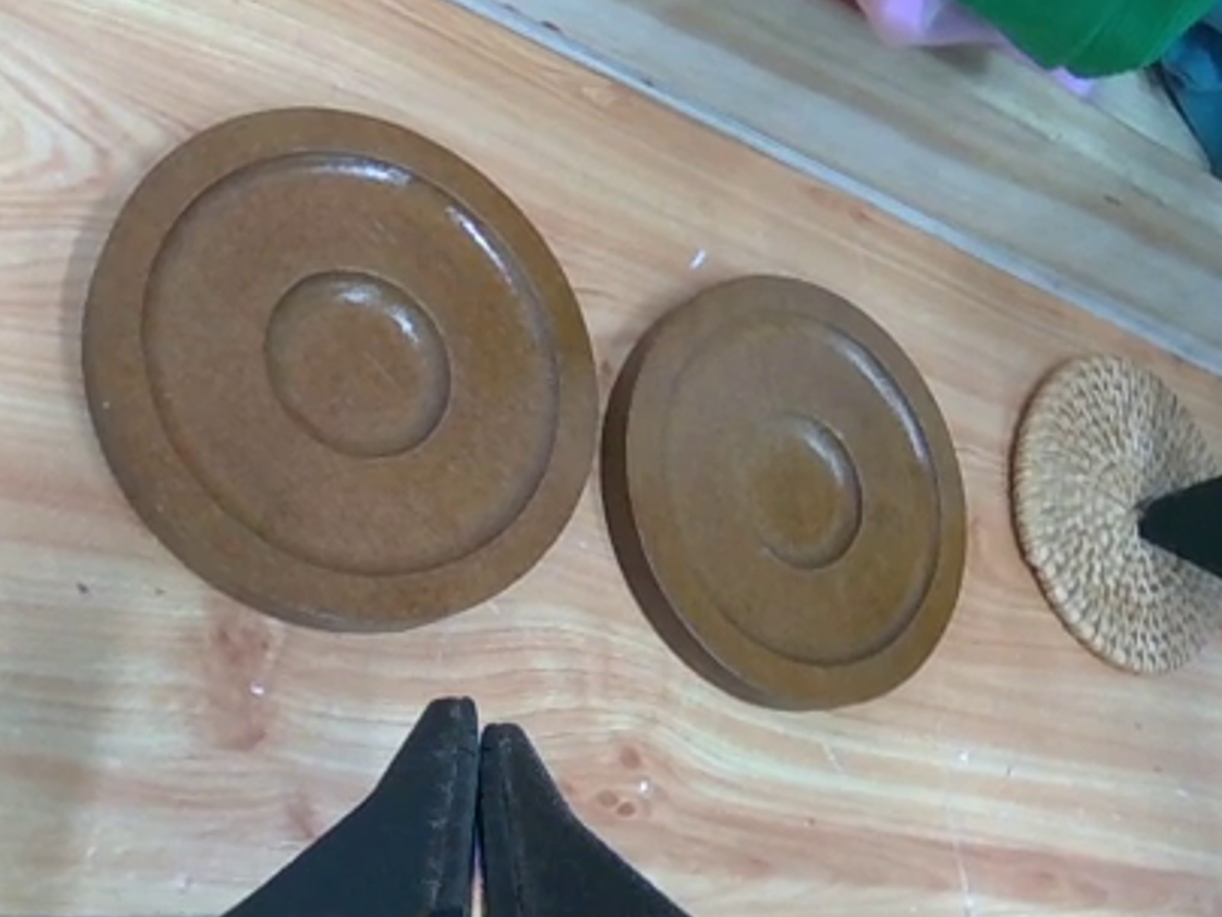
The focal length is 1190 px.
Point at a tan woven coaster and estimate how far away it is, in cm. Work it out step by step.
Pixel: (1111, 440)
Edge pixels: (1105, 357), (1127, 668)
Size in the image = √((1127 − 1105)² + (668 − 357)²) = 312 px
Real size ≈ 9.9 cm
Depth = focal length × real size / size in the image = 1190 × 9.9 / 312 = 37.8 cm
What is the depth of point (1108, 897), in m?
0.334
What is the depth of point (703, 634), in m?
0.271
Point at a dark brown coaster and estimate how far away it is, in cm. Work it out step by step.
Pixel: (346, 379)
Edge pixels: (340, 113), (340, 627)
Size in the image = 627 − 113 = 514 px
Real size ≈ 10.8 cm
Depth = focal length × real size / size in the image = 1190 × 10.8 / 514 = 25.0 cm
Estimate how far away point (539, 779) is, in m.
0.117
